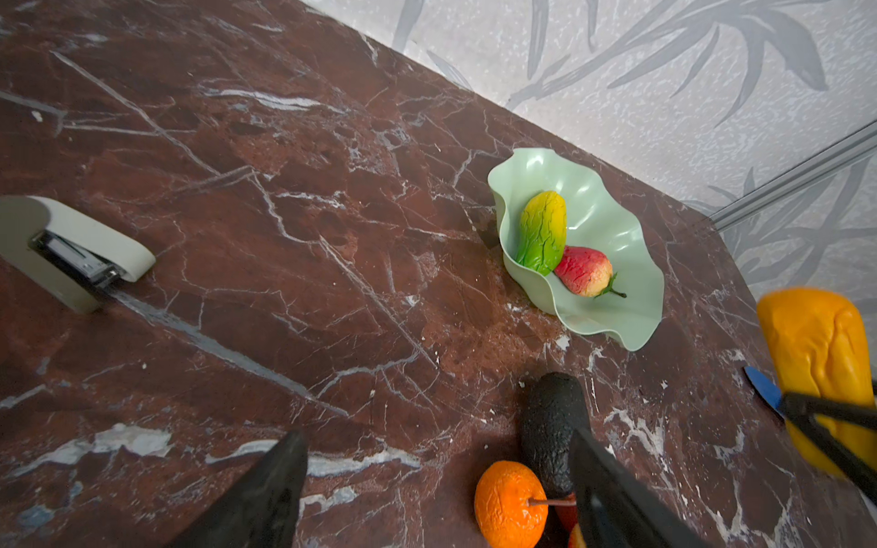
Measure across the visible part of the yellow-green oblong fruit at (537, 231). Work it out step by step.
Actual size ≈ 4.8 cm
Opposite edges: (520, 230), (566, 235)
Size in the image = √((566 − 520)² + (235 − 230)²) = 46 px
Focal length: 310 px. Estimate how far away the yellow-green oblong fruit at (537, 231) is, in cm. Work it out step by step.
Depth = focal length × actual size / size in the image = 310 × 4.8 / 46 = 32.3 cm
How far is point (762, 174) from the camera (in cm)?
65.2
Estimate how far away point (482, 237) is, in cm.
34.7
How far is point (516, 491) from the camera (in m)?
0.199
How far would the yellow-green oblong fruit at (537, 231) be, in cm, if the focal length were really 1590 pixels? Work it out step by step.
Depth = focal length × actual size / size in the image = 1590 × 4.8 / 46 = 165.9 cm
